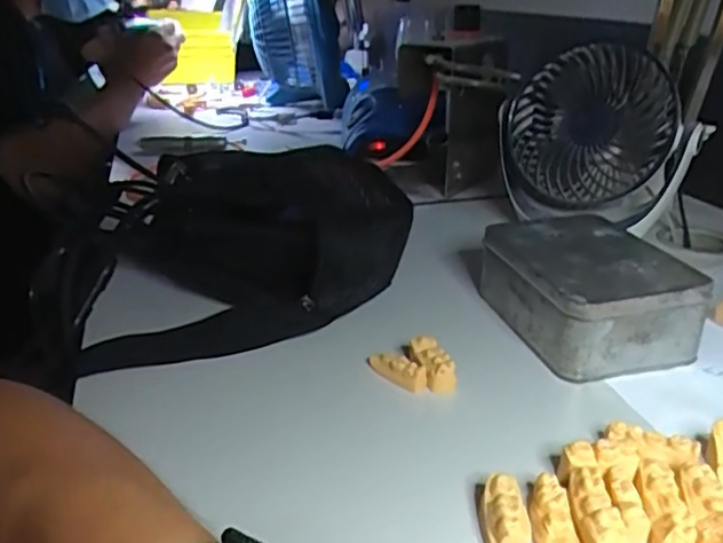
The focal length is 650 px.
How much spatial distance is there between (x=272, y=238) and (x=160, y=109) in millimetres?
509

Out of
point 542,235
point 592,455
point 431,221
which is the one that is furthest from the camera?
point 431,221

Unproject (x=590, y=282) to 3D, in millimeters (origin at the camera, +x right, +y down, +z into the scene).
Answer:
(131, 6, 374)

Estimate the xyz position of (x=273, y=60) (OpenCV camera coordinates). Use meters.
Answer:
(-0.125, -0.301, 0.932)

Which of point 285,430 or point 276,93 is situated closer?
point 285,430

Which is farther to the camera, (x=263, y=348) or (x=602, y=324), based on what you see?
(x=263, y=348)

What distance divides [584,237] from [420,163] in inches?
12.05

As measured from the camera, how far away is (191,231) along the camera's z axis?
0.457 metres

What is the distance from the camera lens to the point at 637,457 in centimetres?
29.2

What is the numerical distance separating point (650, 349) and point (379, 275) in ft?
0.548

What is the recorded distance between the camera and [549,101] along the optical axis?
556 millimetres

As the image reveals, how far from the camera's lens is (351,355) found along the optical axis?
0.441 m

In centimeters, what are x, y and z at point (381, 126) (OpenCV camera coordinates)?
(2.3, -16.5, 74.7)

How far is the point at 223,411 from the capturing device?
1.415ft

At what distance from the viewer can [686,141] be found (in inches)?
19.12

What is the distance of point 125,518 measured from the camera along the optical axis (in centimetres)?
16.9

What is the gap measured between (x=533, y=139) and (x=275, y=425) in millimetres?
308

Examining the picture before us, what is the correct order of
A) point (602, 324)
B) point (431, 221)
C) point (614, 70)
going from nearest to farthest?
point (602, 324)
point (614, 70)
point (431, 221)

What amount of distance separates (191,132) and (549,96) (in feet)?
1.384

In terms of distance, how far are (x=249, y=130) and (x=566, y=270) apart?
587 millimetres

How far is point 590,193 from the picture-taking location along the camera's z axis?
0.553 m

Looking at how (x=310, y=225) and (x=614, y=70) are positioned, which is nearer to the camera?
(x=310, y=225)

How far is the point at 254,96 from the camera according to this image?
102.6cm
